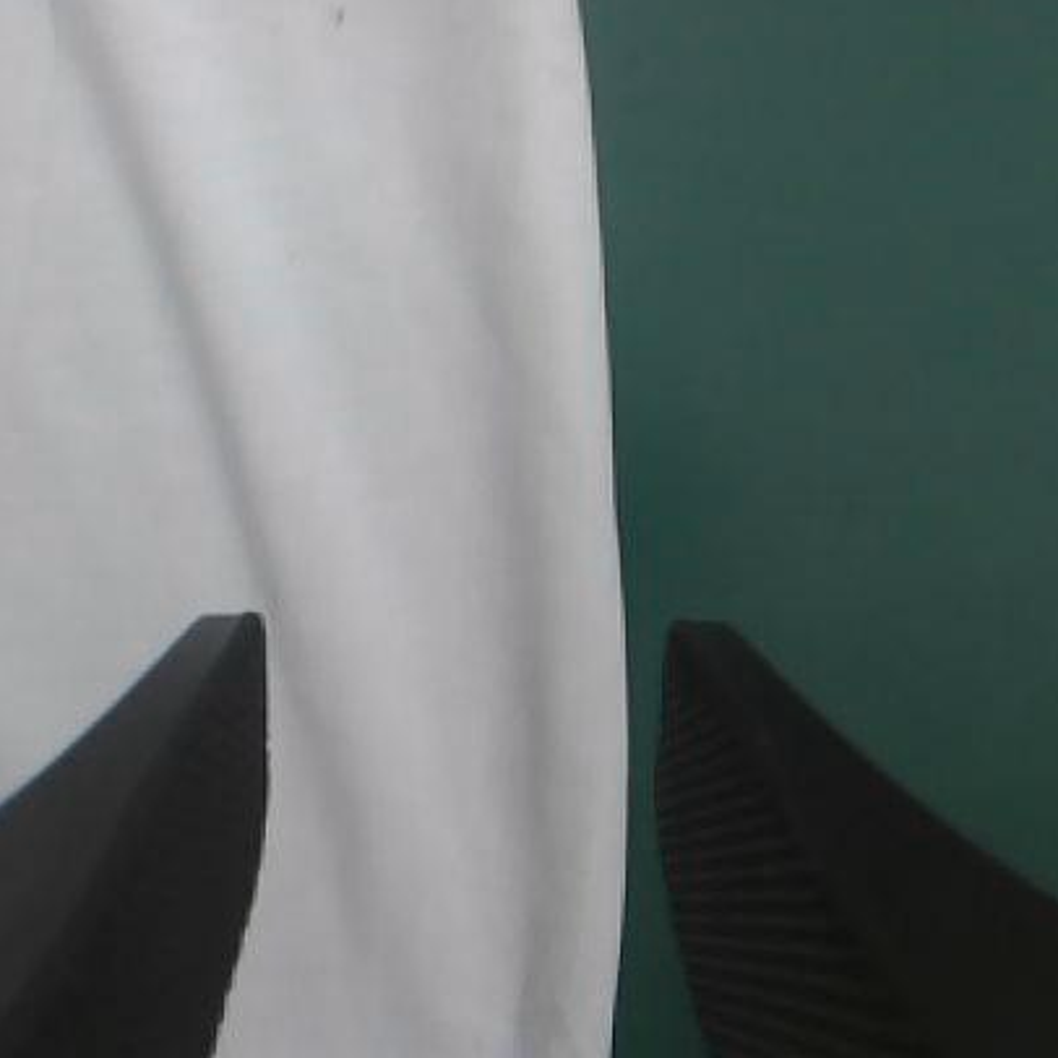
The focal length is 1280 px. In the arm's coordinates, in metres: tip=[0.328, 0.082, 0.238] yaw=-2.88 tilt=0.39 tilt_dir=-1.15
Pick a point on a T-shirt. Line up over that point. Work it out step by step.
T-shirt: pixel (11, 201)
Spot straight below the gripper: (498, 537)
Error right in the picture ≈ -0.108 m
Error up in the picture ≈ 0.071 m
Picture right, in the arm's axes = (cos(yaw), sin(yaw)) = (cos(-2.88), sin(-2.88)) = (-0.966, -0.259)
Picture up, in the arm's axes = (-sin(yaw), cos(yaw)) = (0.259, -0.966)
Move = error right × picture right + error up × picture up = -0.108 × (-0.966, -0.259) + 0.071 × (0.259, -0.966) = (0.123, -0.041) m
New position = tip + move = (0.328, 0.082) + (0.123, -0.041) = (0.451, 0.041) m
Distance to move = √(0.123² + (-0.041)²) = 0.130 m
Already lined up (within 0.02 m)? 0.130 ≥ 0.02, so no
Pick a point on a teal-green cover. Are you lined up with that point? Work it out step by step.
Teal-green cover: pixel (921, 201)
Spot straight below the gripper: (498, 537)
Error right in the picture ≈ 0.089 m
Error up in the picture ≈ 0.073 m
Picture right, in the arm's axes = (cos(yaw), sin(yaw)) = (cos(-2.88), sin(-2.88)) = (-0.966, -0.259)
Picture up, in the arm's axes = (-sin(yaw), cos(yaw)) = (0.259, -0.966)
Move = error right × picture right + error up × picture up = 0.089 × (-0.966, -0.259) + 0.073 × (0.259, -0.966) = (-0.067, -0.094) m
New position = tip + move = (0.328, 0.082) + (-0.067, -0.094) = (0.261, -0.012) m
Distance to move = √((-0.067)² + (-0.094)²) = 0.115 m
Lined up (within 0.02 m)? 0.115 ≥ 0.02, so no
